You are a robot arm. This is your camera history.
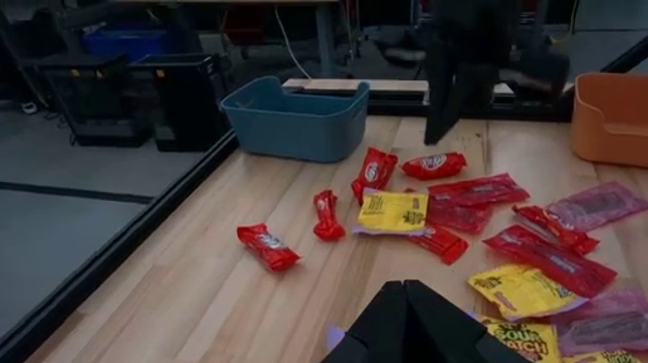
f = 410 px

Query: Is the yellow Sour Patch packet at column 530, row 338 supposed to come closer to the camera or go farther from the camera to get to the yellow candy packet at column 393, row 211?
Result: farther
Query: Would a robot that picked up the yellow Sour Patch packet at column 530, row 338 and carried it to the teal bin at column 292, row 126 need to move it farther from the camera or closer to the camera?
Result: farther
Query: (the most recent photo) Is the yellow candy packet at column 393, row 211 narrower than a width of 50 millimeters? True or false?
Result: false
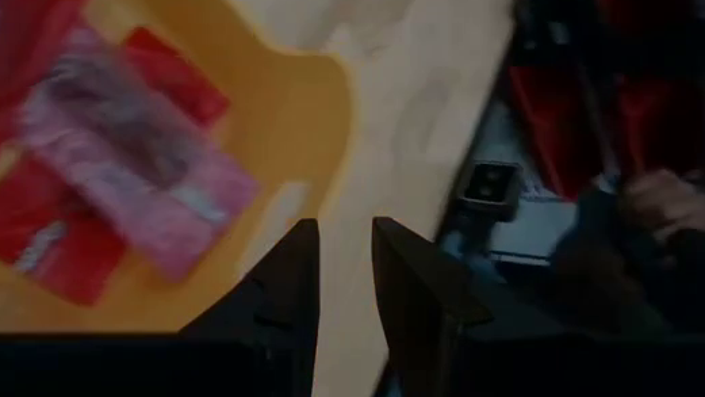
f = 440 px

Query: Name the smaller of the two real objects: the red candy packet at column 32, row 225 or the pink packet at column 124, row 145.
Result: red candy packet
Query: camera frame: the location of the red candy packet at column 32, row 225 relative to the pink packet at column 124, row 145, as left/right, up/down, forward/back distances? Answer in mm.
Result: left 29 / down 30 / back 12
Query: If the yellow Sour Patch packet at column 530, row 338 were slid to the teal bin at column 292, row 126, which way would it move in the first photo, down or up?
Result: up
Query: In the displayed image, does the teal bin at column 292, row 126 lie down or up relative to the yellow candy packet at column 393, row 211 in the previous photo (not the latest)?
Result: up
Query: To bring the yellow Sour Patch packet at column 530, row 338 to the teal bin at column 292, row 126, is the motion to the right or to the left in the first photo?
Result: left
